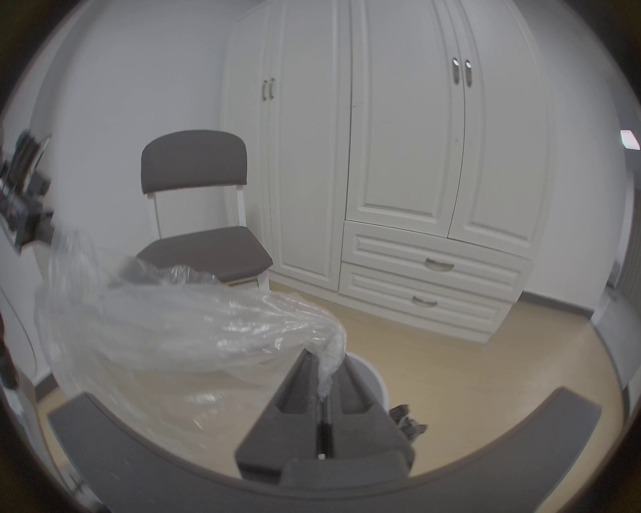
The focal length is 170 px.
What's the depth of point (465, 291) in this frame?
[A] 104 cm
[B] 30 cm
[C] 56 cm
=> [C]
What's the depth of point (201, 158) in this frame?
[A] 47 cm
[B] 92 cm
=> [A]
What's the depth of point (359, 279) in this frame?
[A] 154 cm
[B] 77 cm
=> [B]
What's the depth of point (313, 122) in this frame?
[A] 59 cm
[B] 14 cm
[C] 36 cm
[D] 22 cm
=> [A]
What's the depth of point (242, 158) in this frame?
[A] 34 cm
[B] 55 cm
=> [B]
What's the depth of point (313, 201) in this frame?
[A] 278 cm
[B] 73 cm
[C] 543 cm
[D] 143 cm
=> [B]
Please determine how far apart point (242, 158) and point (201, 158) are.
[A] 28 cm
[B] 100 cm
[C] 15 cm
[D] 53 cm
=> [C]
